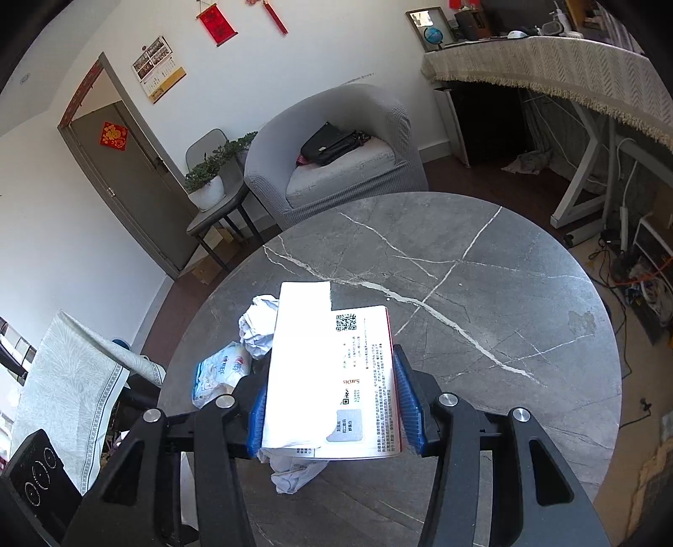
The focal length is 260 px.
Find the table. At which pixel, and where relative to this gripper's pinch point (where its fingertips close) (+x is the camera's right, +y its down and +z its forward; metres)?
(484,295), offset (0.113, -0.028, 0.046)

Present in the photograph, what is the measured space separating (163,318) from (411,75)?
2437 mm

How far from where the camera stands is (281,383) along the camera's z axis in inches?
3.44

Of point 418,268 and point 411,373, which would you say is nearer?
point 411,373

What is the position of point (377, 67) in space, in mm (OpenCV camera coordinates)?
(234, -1223, 1062)

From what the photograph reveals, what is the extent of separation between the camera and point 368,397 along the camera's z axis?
9.6 centimetres

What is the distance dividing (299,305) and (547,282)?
0.605 ft

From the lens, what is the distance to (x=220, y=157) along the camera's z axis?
1.204 metres

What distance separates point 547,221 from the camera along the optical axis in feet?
2.464

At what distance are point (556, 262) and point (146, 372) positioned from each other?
0.896 m

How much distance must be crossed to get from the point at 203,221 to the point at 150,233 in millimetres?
1262

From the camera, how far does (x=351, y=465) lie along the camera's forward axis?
0.136 metres

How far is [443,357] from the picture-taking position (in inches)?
6.32

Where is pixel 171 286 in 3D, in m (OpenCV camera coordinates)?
(-1.572, 0.024, 2.106)

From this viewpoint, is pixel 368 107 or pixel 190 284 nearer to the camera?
pixel 368 107

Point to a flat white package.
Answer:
[332, 375]

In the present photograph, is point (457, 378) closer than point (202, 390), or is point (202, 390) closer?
point (457, 378)

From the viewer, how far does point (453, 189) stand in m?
1.150

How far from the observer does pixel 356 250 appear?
0.929ft
